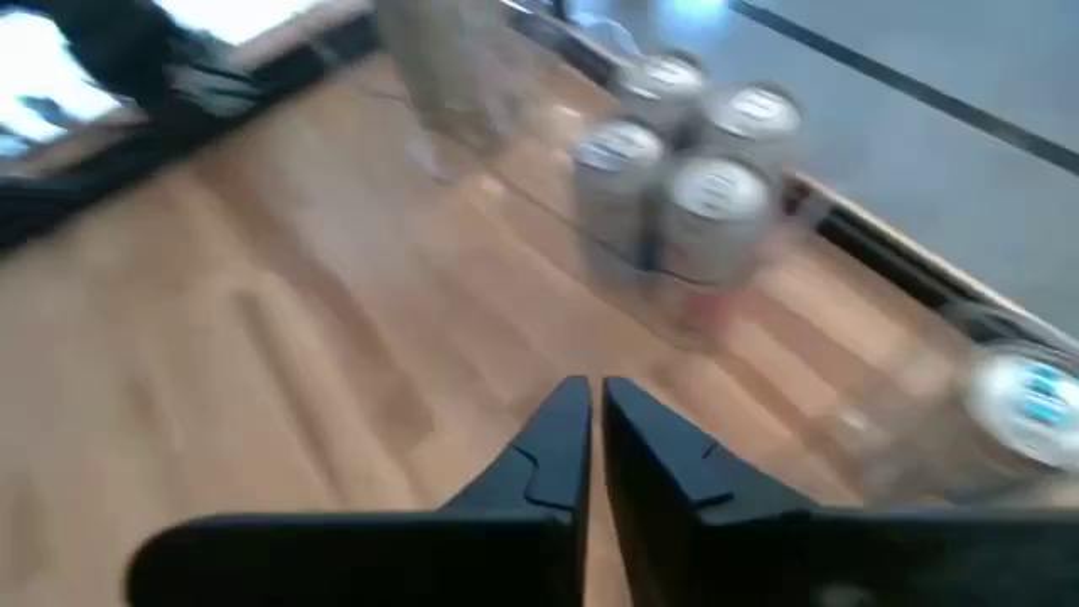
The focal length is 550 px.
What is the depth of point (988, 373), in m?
0.229
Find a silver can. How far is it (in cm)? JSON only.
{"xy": [619, 150], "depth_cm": 33.2}
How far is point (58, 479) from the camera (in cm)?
40.8
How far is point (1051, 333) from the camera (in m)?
0.353
